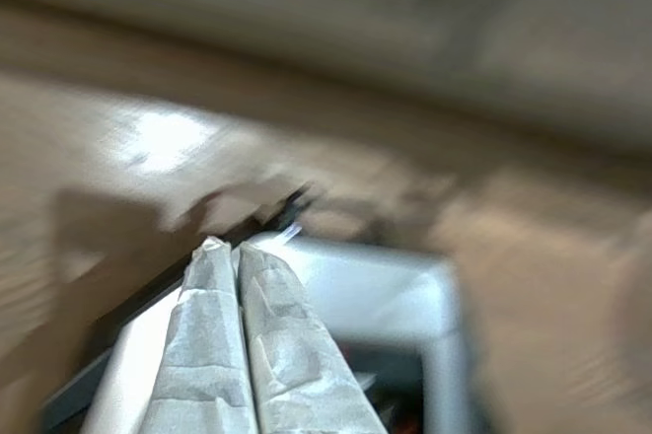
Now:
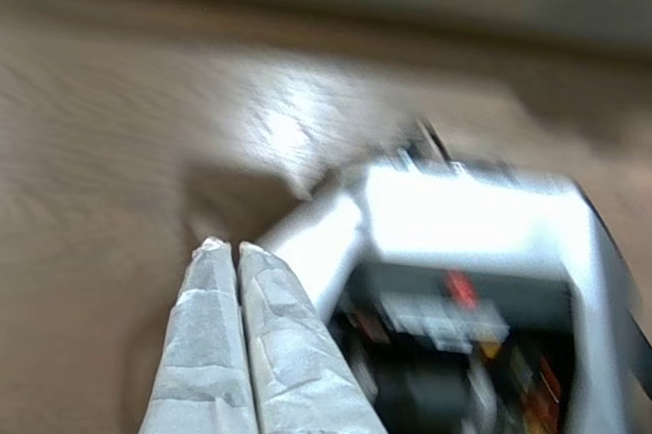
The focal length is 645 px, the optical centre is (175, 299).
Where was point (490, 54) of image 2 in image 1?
[363, 96]
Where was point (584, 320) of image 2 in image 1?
[435, 380]
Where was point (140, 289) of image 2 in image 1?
out of view
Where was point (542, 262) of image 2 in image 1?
[400, 329]
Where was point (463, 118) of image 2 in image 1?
[334, 158]
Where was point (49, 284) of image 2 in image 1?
out of view
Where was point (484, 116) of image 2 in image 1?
[354, 157]
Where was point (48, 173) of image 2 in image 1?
out of view
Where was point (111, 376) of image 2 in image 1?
out of view
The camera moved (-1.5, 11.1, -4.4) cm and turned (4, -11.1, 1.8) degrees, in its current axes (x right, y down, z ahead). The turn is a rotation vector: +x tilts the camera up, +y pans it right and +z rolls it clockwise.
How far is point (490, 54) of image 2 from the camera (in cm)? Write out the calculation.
Same point in image 1: (363, 96)
Lens distortion: small
Corrected for the turn = (363, 96) rotated by (-4, 11.1, -1.8) degrees = (497, 123)
Disparity in y = 123 − 54 = 69 px
Pixels from centre = 123 − 299 = -176 px
Depth = (focal length × move down − pixels from centre × move ahead) / disparity = (645 × 11.1 − (-176) × (-4.4)) / 69 = (7159.5 − 774.4) / 69 = 6385.1 / 69 = 92.5 cm
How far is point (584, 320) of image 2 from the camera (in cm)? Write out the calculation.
Same point in image 1: (435, 380)
Lens distortion: small
Corrected for the turn = (435, 380) rotated by (-4, 11.1, -1.8) degrees = (603, 426)
Disparity in y = 426 − 320 = 106 px
Pixels from centre = 426 − 299 = 127 px
Depth = (focal length × move down − pixels from centre × move ahead) / disparity = (645 × 11.1 − 127 × (-4.4)) / 106 = (7159.5 − (-558.8)) / 106 = 7718.3 / 106 = 72.8 cm
